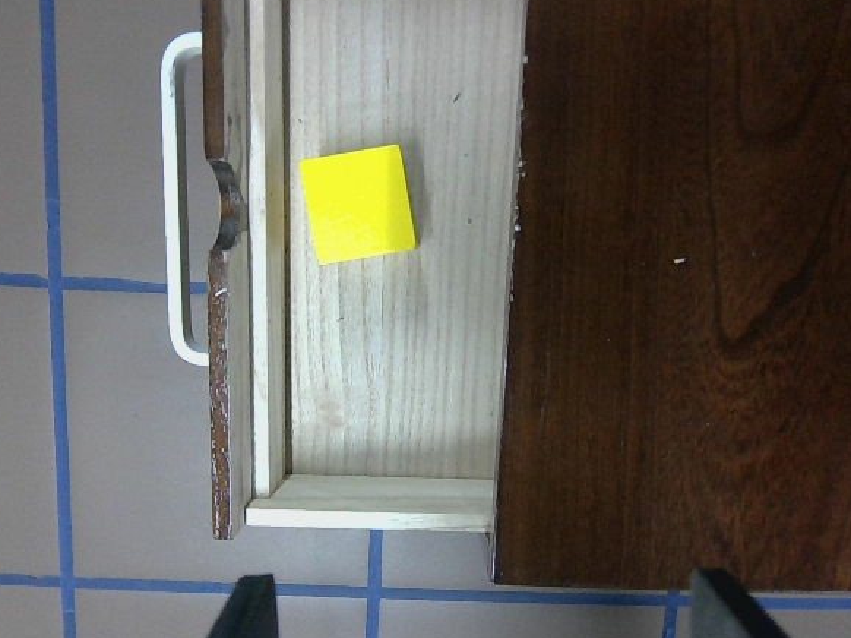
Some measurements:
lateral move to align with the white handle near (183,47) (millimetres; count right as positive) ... -133
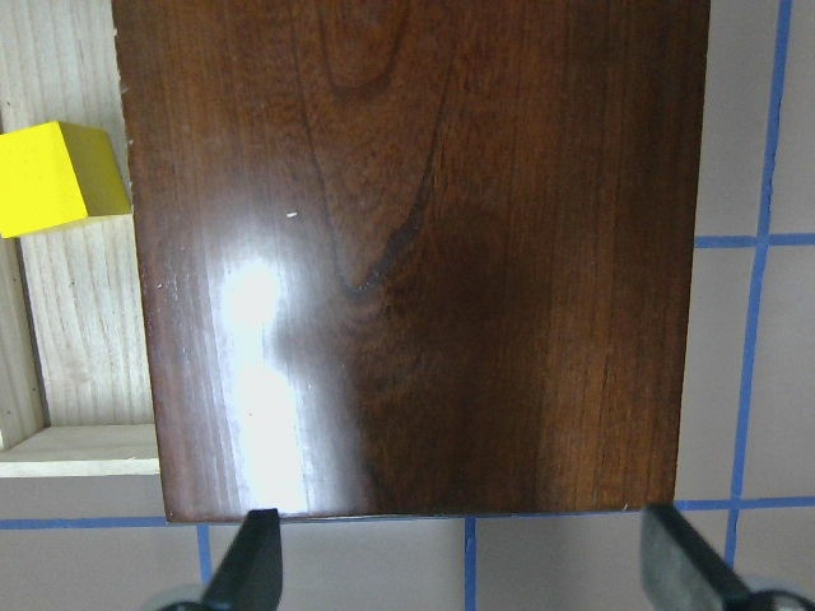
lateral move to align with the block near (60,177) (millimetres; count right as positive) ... -194
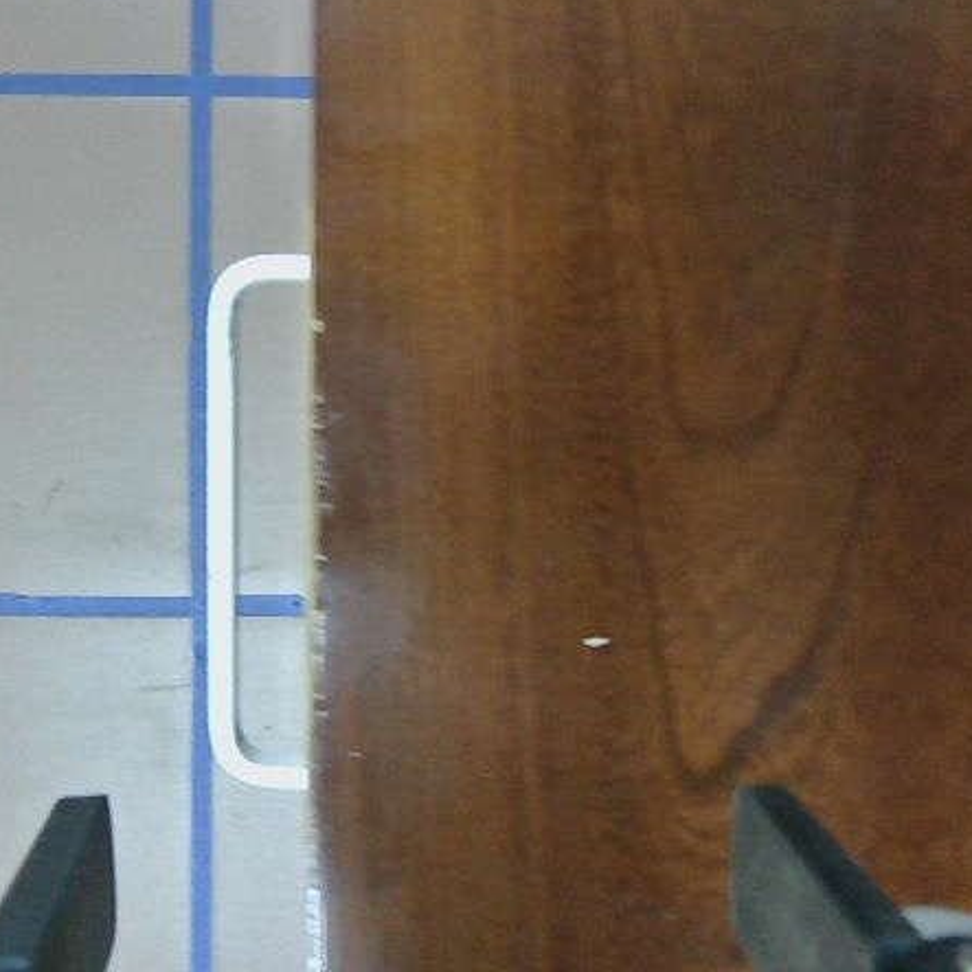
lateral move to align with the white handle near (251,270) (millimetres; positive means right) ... -55
